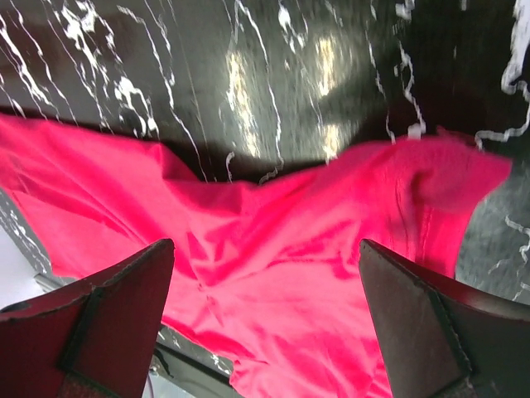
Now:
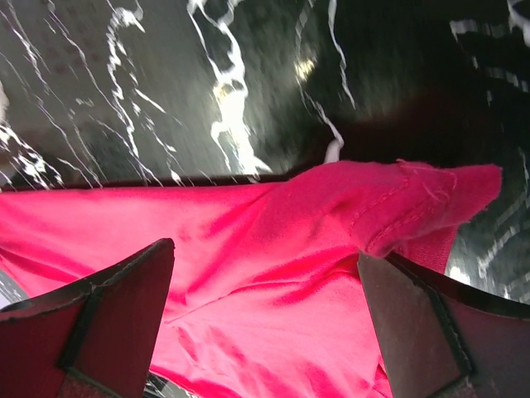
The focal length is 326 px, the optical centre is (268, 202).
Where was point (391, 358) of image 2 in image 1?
on the gripper
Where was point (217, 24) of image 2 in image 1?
out of view
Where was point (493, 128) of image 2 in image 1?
out of view
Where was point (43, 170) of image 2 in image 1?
[91, 28]
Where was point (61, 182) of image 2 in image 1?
[112, 45]
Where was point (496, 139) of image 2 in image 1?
out of view
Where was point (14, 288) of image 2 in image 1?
[11, 209]
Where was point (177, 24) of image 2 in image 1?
out of view
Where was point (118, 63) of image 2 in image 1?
out of view
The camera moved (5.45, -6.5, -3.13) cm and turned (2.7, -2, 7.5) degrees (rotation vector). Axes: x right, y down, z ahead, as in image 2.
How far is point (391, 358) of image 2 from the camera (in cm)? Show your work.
Same point in image 1: it moves with the camera, so can't triangulate
Estimated depth ~ 11.0 cm
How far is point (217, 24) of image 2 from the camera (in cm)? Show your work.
Same point in image 1: out of view, so can't triangulate
Estimated depth ~ 12.1 cm
